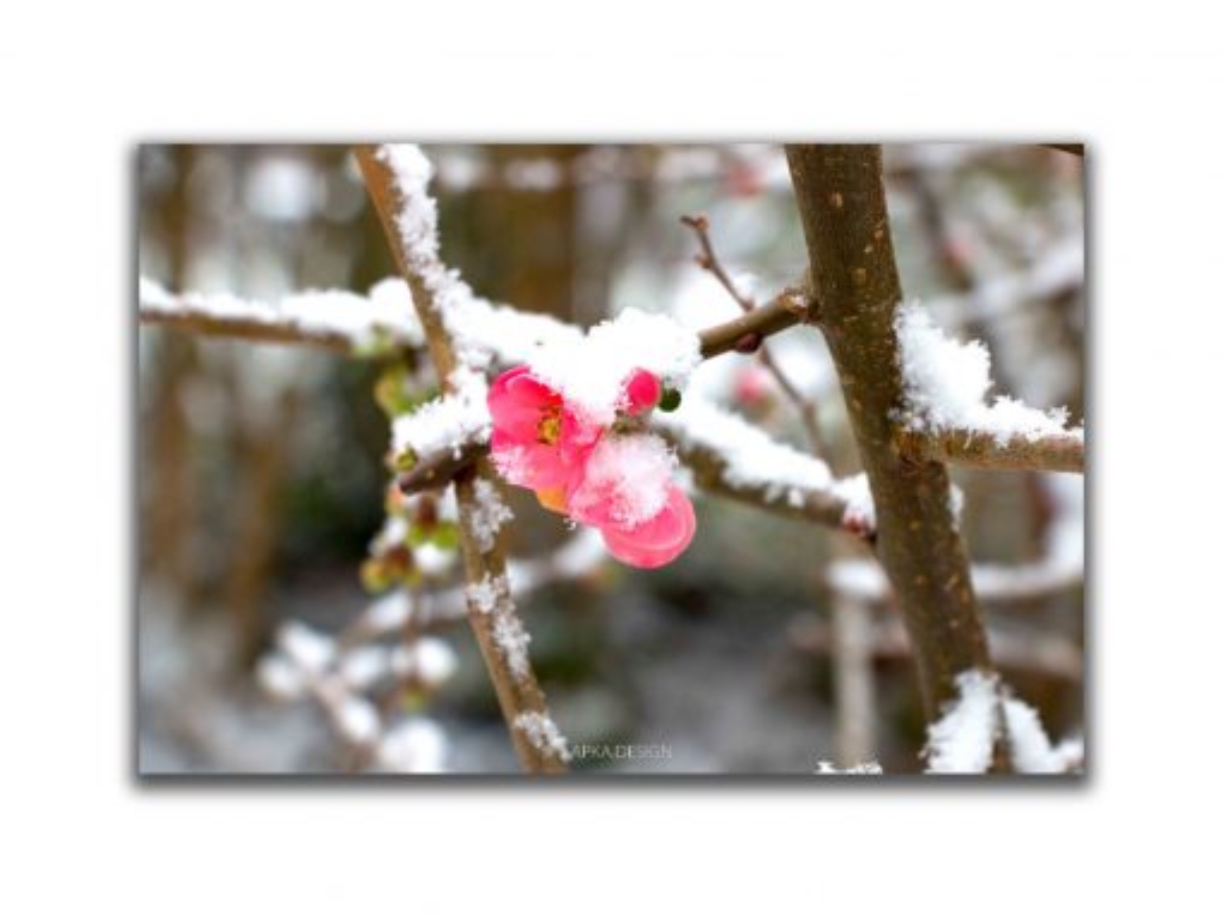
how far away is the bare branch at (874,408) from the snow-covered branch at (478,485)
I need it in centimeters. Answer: 8.8
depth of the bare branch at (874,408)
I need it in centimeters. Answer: 42.9
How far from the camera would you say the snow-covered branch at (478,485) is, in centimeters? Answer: 44.0
